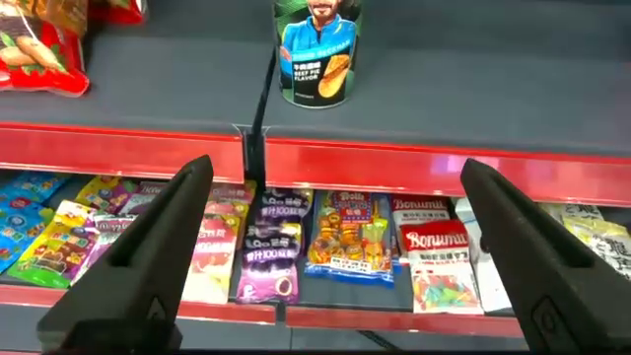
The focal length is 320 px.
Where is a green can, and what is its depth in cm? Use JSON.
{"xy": [318, 24], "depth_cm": 21.5}
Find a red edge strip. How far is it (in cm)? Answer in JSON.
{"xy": [308, 163], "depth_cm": 24.9}
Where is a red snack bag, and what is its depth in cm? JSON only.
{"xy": [42, 24], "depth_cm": 27.9}
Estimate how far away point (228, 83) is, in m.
0.287
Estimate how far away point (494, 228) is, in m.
0.105
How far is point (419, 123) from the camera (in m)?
0.257
